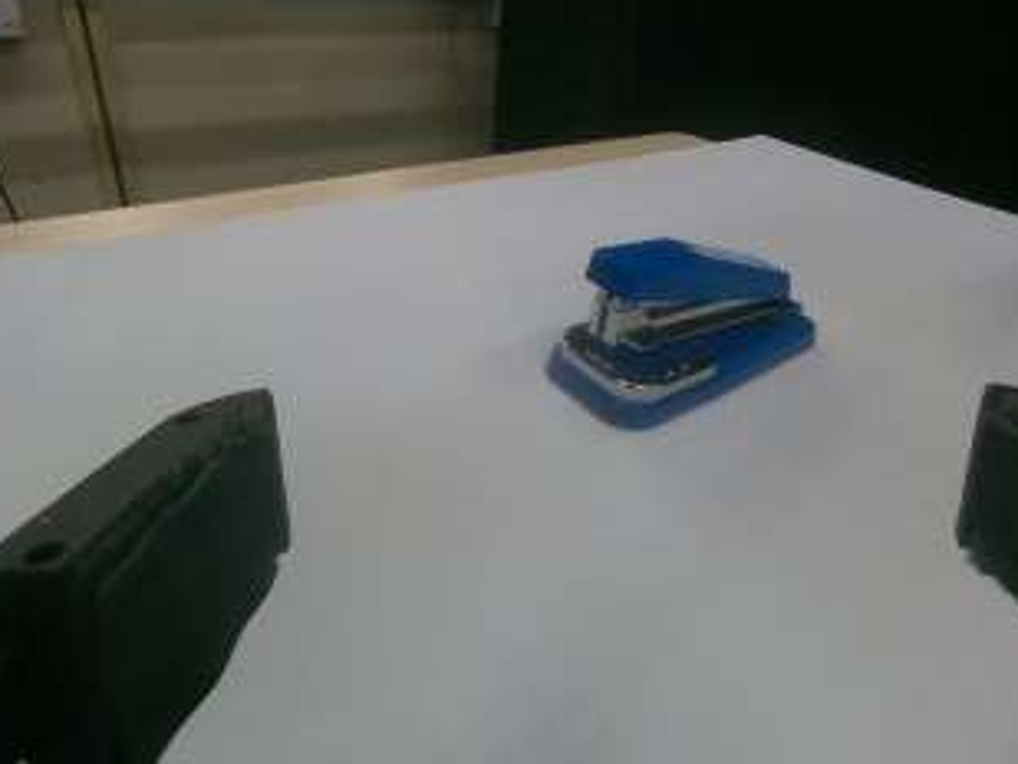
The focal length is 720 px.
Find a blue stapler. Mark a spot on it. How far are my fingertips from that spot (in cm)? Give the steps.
Where the fingertips would meet: pixel (611, 416), depth ≈ 11.4 cm
Blue stapler: pixel (696, 324), depth ≈ 30.0 cm
Ahead = object depth - fingertip depth = 30.0 - 11.4 = 18.6 cm
Right of the fingertips ≈ 5.2 cm
Down from the fingertips ≈ -2.6 cm
Straight-line distance = √(ahead² + right² + down²) = √(18.6² + 5.2² + (-2.6)²) = 19.5 cm
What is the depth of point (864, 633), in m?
0.203
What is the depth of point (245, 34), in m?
1.390
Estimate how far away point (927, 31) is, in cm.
78.8
